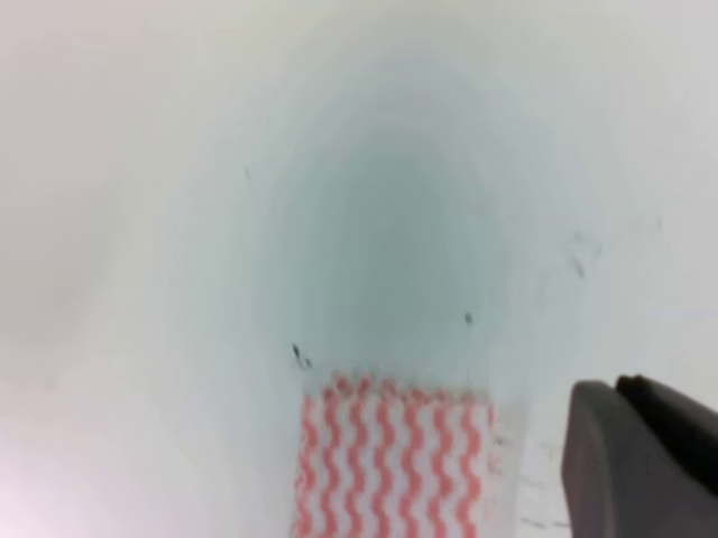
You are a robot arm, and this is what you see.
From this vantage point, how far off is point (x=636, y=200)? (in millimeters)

323 mm

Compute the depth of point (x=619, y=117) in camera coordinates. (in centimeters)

33.2 cm

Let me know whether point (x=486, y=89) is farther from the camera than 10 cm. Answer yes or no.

yes

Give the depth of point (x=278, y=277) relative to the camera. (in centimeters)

38.6 cm

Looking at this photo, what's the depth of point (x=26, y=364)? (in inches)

17.4 in

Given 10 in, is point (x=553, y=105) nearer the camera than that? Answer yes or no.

no

